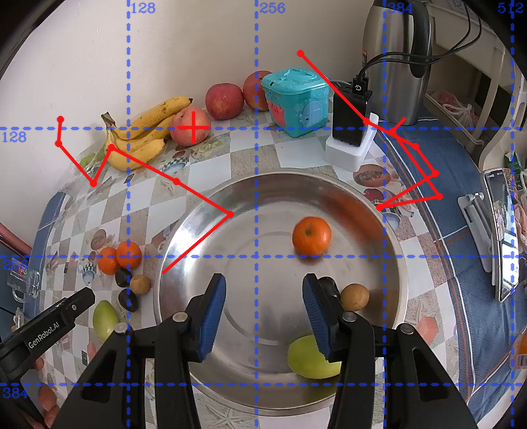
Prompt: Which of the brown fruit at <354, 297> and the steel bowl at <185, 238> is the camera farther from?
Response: the steel bowl

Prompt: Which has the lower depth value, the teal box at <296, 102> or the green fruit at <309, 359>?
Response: the green fruit

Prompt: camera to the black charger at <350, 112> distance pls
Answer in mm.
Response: 174 millimeters

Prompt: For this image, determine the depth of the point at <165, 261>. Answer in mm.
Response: 187 millimeters

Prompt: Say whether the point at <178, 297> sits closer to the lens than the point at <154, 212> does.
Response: yep

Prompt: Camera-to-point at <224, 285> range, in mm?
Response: 115 millimeters

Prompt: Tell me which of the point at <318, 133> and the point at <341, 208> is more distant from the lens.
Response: the point at <318, 133>

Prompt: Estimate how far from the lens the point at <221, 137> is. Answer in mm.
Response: 312 millimeters

